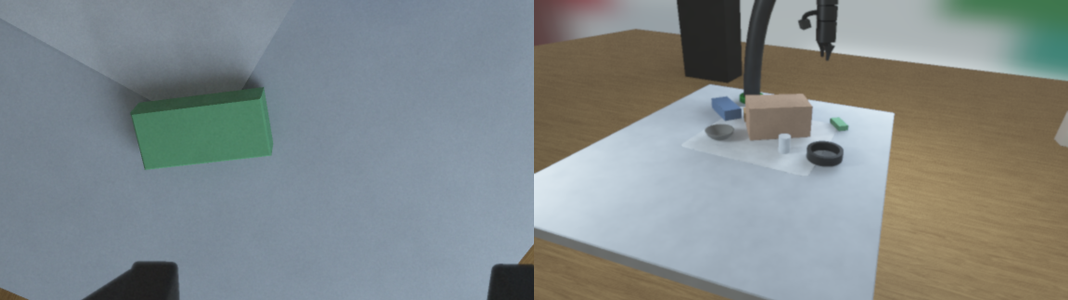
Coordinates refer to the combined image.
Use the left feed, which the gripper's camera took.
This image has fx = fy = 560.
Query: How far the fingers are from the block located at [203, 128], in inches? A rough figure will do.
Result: Approximately 8 in.
